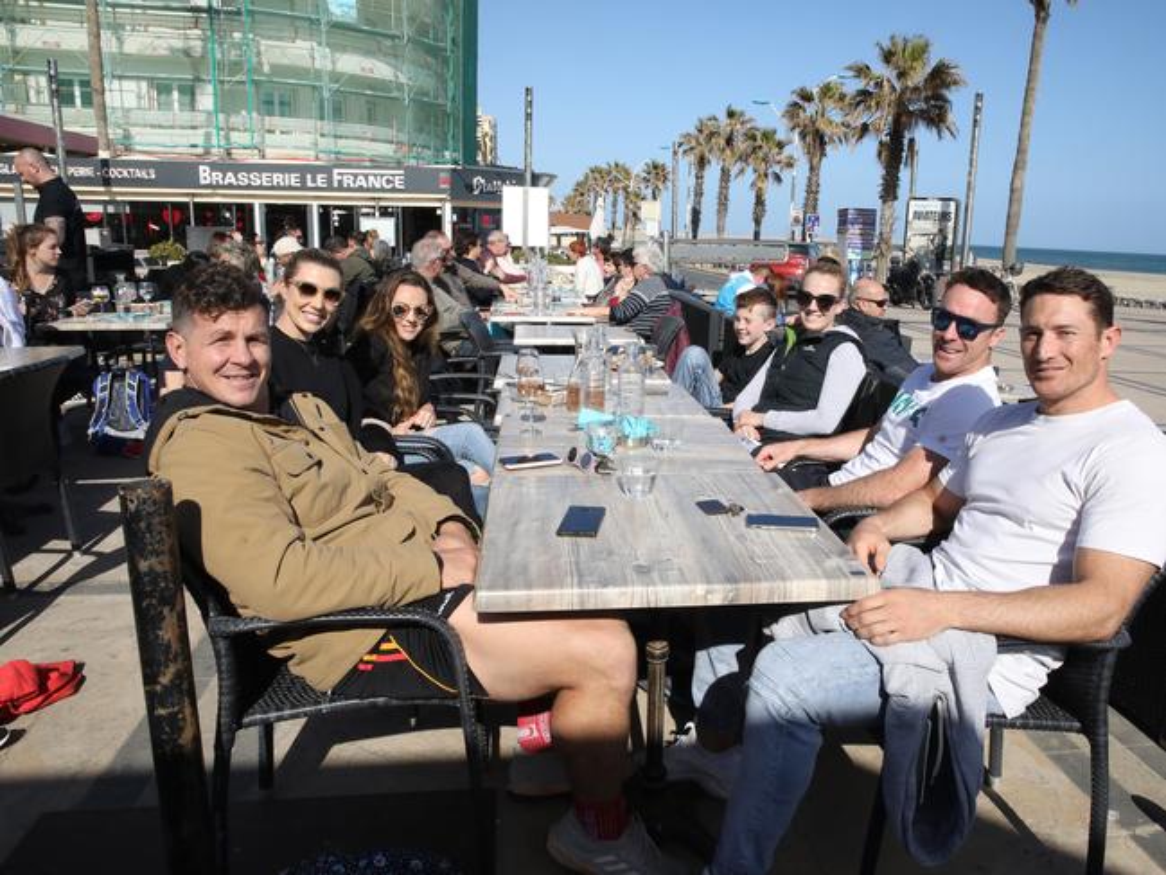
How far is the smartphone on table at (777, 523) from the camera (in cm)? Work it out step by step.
Edge pixels: (745, 520), (819, 524)
Actual span ≈ 19.5 cm
Apparent span = √((819 − 745)² + (524 − 520)²) = 74 px
Focal length ≈ 880 px
Distance from the camera = focal length × actual span ÷ apparent span = 880 × 19.5 ÷ 74 = 231.9 cm
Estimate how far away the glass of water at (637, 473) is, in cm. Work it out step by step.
Edge pixels: (637, 449), (637, 498)
Actual span ≈ 14.2 cm
Apparent span = 498 − 449 = 49 px
Distance from the camera = focal length × actual span ÷ apparent span = 880 × 14.2 ÷ 49 = 255.0 cm
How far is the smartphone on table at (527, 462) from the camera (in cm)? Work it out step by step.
Edge pixels: (499, 465), (561, 458)
Actual span ≈ 20.2 cm
Apparent span = √((561 − 499)² + (465 − 458)²) = 62 px
Distance from the camera = focal length × actual span ÷ apparent span = 880 × 20.2 ÷ 62 = 286.7 cm
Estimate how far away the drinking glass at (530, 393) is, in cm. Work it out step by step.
Edge pixels: (531, 348), (530, 438)
Actual span ≈ 39.8 cm
Apparent span = √((531 − 530)² + (438 − 348)²) = 90 px
Distance from the camera = focal length × actual span ÷ apparent span = 880 × 39.8 ÷ 90 = 389.2 cm
